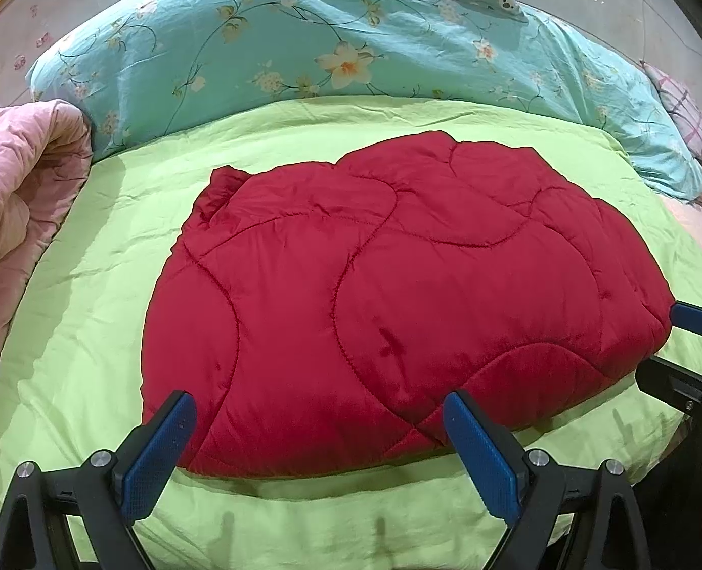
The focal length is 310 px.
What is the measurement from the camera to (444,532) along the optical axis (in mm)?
171

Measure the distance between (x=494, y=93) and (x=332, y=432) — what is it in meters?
0.749

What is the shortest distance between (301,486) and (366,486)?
48 millimetres

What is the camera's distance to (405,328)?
0.558 feet

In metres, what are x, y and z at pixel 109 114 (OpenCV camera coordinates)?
(-0.476, -0.364, 0.423)

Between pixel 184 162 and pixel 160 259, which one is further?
pixel 184 162

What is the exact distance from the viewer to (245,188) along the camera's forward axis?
0.299 m

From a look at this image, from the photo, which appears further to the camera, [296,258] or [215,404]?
[296,258]

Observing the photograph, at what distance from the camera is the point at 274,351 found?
0.168 metres

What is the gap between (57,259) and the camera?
349mm

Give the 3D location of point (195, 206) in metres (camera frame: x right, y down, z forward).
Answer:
(-0.171, -0.090, 0.310)

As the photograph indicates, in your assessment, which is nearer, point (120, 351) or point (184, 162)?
point (120, 351)

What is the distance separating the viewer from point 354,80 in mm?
522

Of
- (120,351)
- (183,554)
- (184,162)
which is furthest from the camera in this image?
(184,162)

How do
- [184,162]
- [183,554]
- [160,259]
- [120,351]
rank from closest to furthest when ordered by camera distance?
[183,554] < [120,351] < [160,259] < [184,162]

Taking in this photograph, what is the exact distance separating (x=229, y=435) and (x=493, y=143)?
41.1 cm

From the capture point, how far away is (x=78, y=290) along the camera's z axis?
12.10 inches

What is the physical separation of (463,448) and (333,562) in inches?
6.36

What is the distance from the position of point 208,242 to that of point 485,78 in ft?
2.220

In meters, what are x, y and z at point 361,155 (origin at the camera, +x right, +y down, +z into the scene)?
(0.013, -0.142, 0.322)

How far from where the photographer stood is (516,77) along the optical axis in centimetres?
54.4

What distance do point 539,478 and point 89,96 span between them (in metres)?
0.781

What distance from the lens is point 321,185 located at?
277 mm
